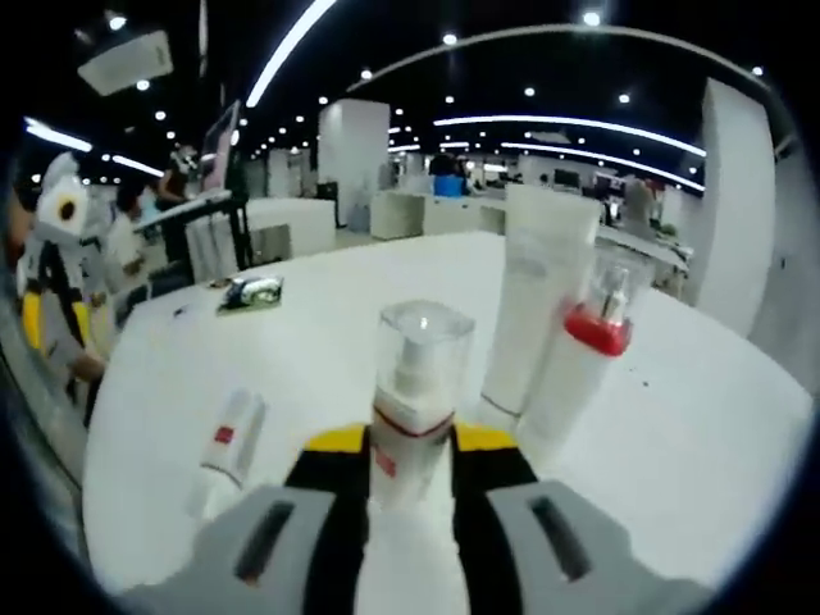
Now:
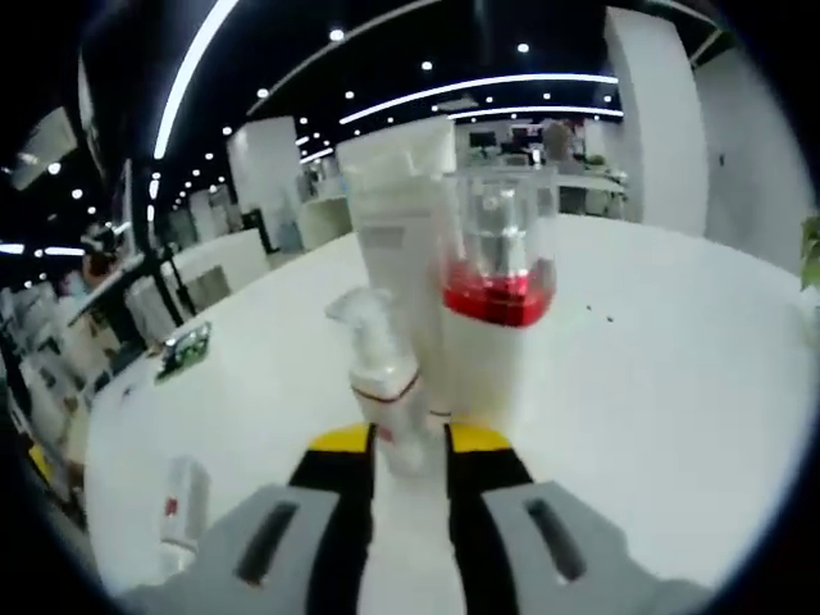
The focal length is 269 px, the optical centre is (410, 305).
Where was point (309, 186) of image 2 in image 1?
[391, 176]
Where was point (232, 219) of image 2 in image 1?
[306, 184]
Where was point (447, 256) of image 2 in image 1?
[571, 297]
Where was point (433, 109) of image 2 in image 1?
[526, 135]
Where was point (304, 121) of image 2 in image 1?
[399, 112]
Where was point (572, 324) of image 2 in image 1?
[613, 377]
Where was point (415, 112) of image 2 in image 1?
[508, 133]
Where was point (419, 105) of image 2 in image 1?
[513, 128]
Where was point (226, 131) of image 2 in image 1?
[321, 100]
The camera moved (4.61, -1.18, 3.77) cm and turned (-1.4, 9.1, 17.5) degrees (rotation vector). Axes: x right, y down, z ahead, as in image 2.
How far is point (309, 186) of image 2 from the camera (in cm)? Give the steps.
In image 1: (391, 176)
Lens distortion: too large to triangulate
Depth: about 343.5 cm
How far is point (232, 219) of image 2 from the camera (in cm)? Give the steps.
In image 1: (306, 184)
Lens distortion: too large to triangulate
Depth: about 425.7 cm
